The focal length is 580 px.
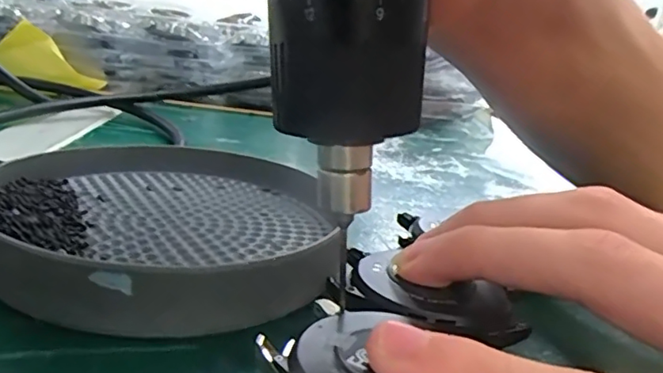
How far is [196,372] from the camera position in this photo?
12.8cm

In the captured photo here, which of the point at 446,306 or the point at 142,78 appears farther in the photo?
the point at 142,78

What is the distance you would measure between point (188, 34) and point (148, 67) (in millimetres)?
39

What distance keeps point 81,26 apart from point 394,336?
0.40 meters

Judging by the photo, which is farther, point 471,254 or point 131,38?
point 131,38

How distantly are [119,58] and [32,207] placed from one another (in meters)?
0.29

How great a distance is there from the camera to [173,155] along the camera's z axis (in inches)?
9.37

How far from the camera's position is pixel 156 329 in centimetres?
13.7

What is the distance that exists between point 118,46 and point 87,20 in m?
0.03

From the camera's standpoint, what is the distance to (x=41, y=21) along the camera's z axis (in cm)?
43.2

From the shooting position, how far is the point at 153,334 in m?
0.14

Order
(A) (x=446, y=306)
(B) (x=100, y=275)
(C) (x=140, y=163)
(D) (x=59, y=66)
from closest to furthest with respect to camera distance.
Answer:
(B) (x=100, y=275), (A) (x=446, y=306), (C) (x=140, y=163), (D) (x=59, y=66)

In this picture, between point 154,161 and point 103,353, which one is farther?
point 154,161

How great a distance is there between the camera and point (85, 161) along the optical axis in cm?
22.0

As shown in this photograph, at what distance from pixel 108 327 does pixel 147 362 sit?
0.01m

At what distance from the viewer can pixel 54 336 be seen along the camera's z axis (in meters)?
0.14

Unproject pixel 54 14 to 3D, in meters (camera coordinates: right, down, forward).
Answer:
(-0.210, -0.130, 0.434)

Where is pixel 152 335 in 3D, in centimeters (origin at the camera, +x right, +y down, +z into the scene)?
(-4.3, 3.6, 13.7)

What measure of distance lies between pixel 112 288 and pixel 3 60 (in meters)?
0.36

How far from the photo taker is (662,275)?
0.12 meters

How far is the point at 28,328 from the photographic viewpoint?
13.6 centimetres

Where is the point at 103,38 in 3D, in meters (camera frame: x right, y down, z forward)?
(-0.171, -0.111, 0.430)

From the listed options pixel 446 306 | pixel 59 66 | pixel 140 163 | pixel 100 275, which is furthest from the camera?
pixel 59 66
